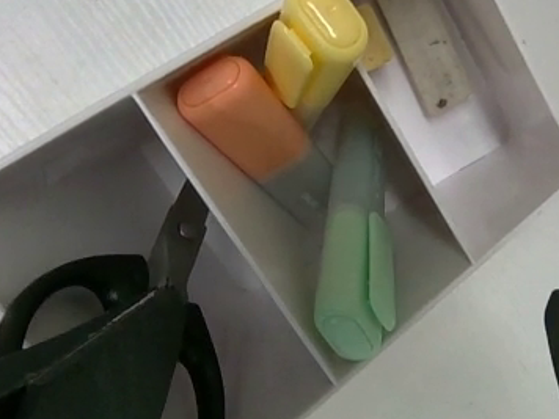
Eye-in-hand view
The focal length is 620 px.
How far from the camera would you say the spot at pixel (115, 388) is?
11.7 cm
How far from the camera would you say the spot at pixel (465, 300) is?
28.1 cm
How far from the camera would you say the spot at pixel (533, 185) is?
20.2 cm
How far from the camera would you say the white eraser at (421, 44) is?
23.7 cm
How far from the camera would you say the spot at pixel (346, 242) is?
18.0 cm
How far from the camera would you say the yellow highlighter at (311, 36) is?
14.4 cm
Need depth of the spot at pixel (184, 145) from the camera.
15.8 cm
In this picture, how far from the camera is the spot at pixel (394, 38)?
24.1 cm
